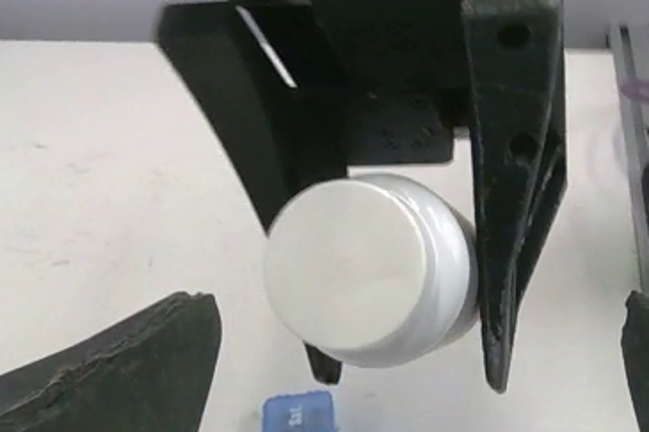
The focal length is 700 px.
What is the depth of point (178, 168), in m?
0.572
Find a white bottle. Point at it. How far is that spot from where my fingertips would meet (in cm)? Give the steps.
Where the fingertips would meet: pixel (415, 310), depth: about 14.9 cm
White bottle: pixel (368, 258), depth: about 15.9 cm
Forward = object depth - fingertip depth = 15.9 - 14.9 = 1.0 cm
Right of the fingertips: about -1.1 cm
Down from the fingertips: about -1.1 cm
Distance = sqrt(forward^2 + right^2 + down^2) = sqrt(1.0^2 + (-1.1)^2 + (-1.1)^2) = 1.8 cm
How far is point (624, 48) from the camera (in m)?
0.664
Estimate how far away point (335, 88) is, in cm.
20.8
